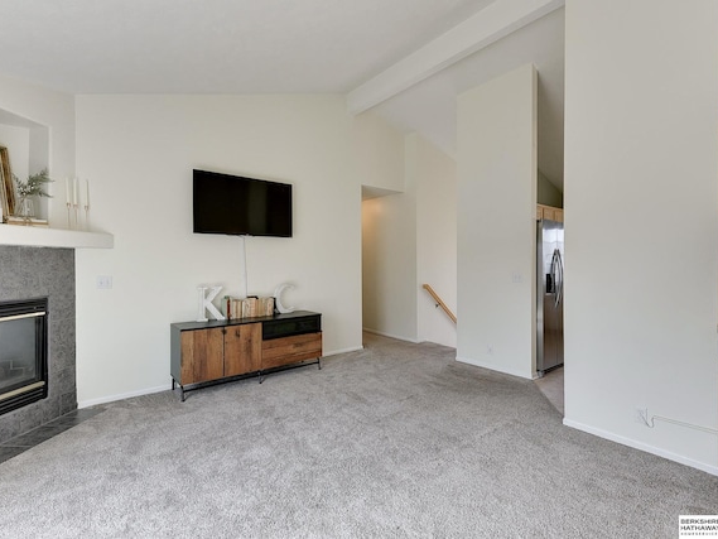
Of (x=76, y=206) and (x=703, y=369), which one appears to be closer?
(x=703, y=369)

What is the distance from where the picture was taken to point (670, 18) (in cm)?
220

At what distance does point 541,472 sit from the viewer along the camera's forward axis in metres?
2.08

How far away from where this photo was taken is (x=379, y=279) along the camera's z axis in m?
6.28

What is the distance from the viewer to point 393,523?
1693mm

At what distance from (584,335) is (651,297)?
0.50 meters

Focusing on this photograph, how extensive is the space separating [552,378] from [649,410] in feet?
5.14

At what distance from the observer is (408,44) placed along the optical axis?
12.2 feet

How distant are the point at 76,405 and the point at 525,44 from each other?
210 inches

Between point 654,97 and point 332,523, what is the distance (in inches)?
123

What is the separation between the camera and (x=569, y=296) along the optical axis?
271cm

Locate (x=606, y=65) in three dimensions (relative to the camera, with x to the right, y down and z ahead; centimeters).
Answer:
(174, -144, 249)

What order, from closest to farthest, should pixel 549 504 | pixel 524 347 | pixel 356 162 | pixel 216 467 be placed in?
pixel 549 504, pixel 216 467, pixel 524 347, pixel 356 162

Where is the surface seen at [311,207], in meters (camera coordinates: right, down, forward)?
(-0.63, -0.81, 4.74)

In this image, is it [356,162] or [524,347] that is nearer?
[524,347]

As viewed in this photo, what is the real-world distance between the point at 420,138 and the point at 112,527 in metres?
5.66

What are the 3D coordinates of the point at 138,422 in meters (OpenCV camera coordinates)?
(-1.74, 1.21, 2.87)

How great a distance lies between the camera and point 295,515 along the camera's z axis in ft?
5.78

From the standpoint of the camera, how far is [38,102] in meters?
2.90

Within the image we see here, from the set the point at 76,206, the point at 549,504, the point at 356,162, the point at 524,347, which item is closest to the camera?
the point at 549,504

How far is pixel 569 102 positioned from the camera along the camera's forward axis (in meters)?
2.67

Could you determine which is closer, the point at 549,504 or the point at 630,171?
the point at 549,504

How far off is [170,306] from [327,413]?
197 cm
